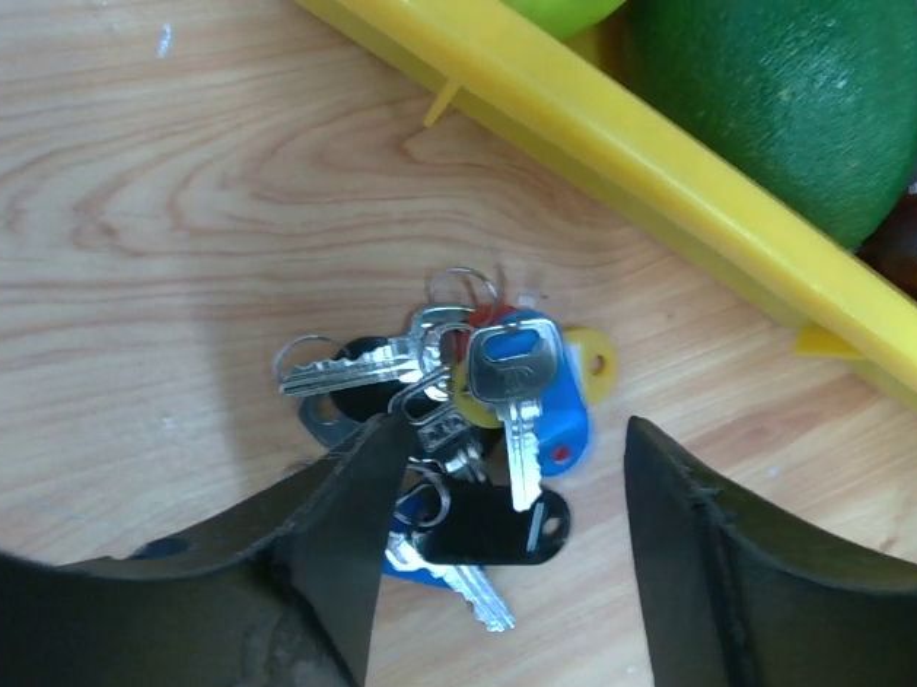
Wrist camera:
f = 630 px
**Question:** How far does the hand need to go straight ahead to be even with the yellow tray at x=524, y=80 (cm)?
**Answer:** Moving straight along its axis, the tool tip reaches the level of the yellow tray at x=524, y=80 after 2.2 centimeters.

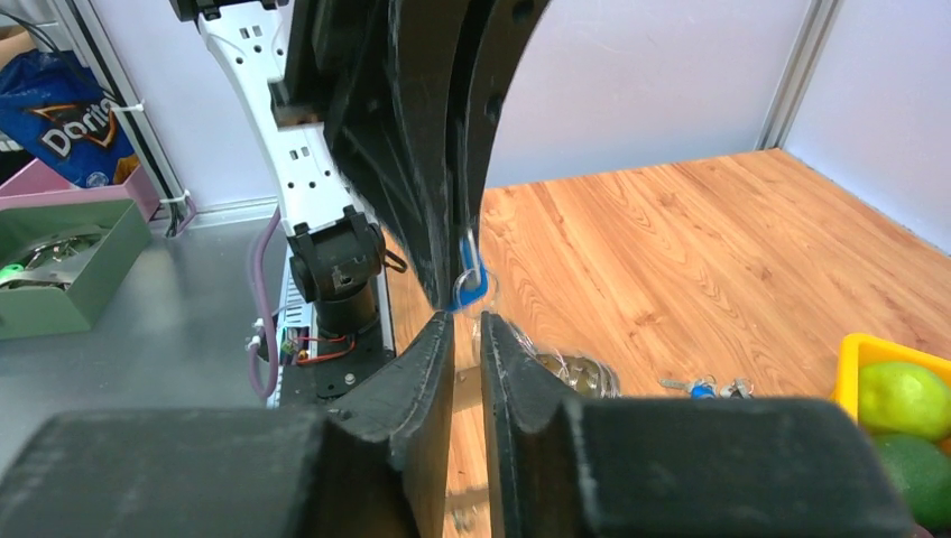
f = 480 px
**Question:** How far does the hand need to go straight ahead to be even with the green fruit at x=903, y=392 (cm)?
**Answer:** Moving straight along its axis, the tool tip reaches the level of the green fruit at x=903, y=392 after 8.8 centimeters.

